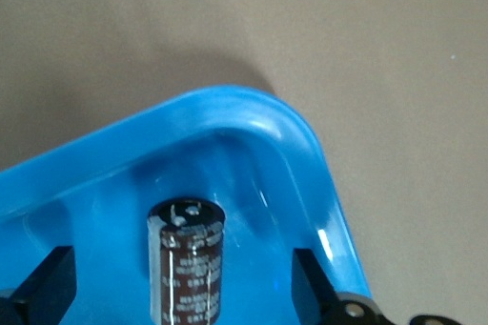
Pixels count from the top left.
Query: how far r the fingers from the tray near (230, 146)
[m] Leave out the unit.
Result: 0.059
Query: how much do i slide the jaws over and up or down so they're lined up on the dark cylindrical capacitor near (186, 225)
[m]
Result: right by 0.003, up by 0.029
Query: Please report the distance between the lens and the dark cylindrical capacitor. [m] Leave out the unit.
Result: 0.137
